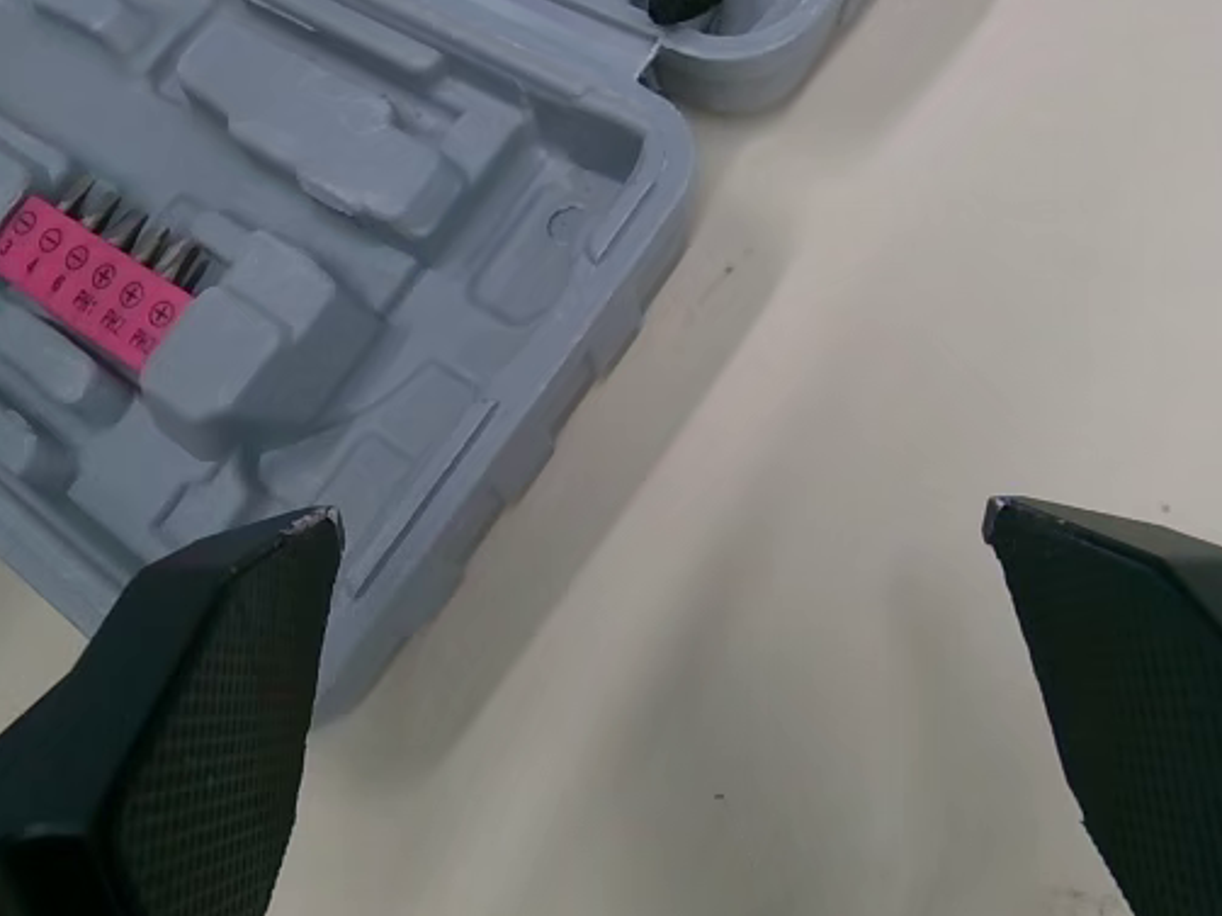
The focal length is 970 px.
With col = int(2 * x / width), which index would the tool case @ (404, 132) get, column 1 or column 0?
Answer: column 0
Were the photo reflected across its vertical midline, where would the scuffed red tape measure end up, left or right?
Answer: right
